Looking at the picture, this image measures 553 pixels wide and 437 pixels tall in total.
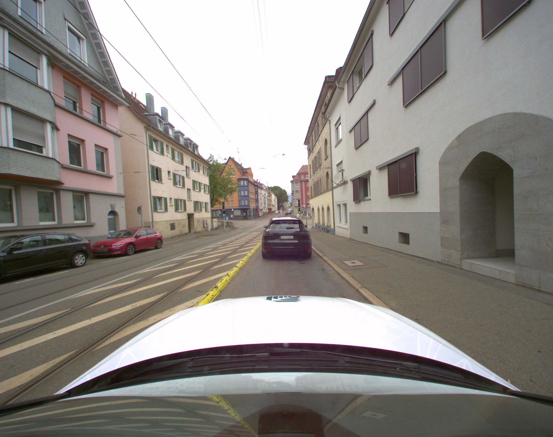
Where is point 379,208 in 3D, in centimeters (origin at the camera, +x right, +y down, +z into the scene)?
(434, -38, 910)

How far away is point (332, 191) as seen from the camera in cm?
1742

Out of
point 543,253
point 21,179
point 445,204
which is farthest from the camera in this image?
point 21,179

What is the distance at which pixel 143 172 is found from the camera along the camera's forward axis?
1880cm

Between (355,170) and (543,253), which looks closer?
(543,253)

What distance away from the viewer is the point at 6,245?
7.18m

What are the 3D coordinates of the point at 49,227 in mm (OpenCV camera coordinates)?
(-11897, 541, 10656)

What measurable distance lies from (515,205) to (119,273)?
10.0 meters

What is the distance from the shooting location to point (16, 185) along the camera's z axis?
31.0 ft

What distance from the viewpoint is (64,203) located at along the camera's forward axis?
11.5 metres

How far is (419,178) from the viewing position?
20.8ft

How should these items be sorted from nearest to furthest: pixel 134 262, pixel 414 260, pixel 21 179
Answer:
pixel 414 260
pixel 134 262
pixel 21 179

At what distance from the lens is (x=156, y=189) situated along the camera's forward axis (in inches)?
797

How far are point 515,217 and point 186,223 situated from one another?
90.4 ft

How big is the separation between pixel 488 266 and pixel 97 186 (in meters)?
19.2

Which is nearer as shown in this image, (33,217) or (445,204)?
(445,204)

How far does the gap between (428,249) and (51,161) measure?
16.8 meters

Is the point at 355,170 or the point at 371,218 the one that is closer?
the point at 371,218

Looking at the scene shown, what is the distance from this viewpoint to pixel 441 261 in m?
5.60

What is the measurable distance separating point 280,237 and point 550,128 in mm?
6156

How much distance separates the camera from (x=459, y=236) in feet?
16.5

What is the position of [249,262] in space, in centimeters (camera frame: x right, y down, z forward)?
(-110, 160, 739)

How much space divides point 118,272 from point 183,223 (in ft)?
64.0
